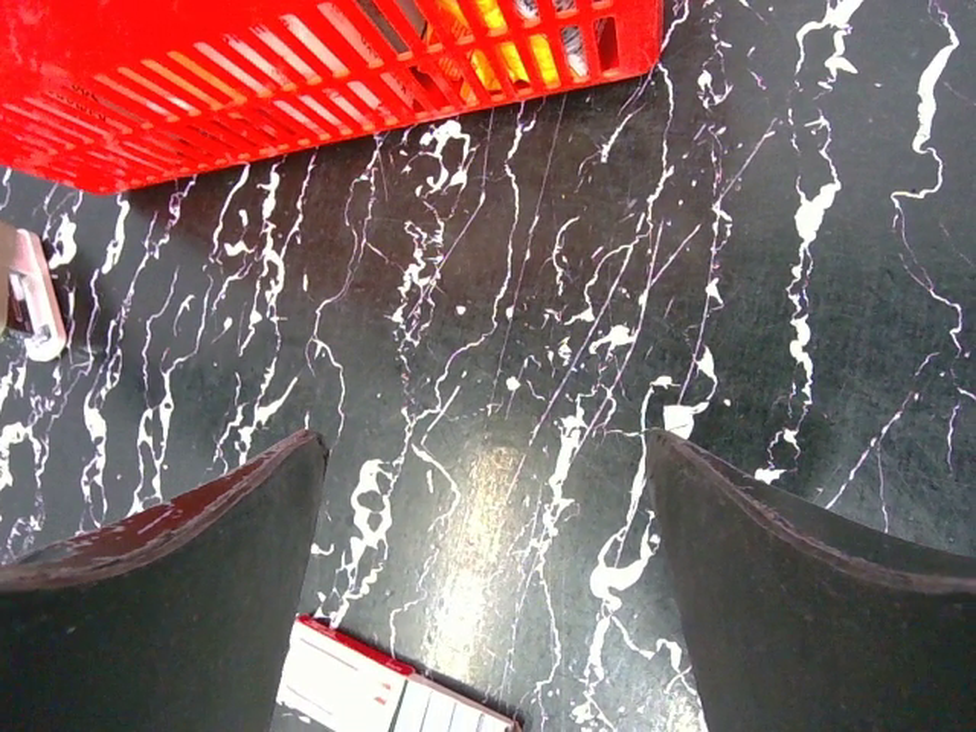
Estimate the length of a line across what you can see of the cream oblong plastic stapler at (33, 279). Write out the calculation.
Real span ≈ 9.2 cm
Opposite edges: (33, 234), (33, 359)
Span in pixels = 359 - 234 = 125 px
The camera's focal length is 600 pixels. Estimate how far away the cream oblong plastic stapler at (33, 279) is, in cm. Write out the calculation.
Distance from the camera = focal length * real span / span in pixels = 600 * 9.2 / 125 = 44.2 cm
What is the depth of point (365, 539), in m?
0.310
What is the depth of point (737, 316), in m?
0.264
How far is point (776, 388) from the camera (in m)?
0.254
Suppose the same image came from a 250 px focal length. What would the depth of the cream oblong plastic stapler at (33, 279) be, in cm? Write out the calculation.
Distance from the camera = focal length * real span / span in pixels = 250 * 9.2 / 125 = 18.4 cm
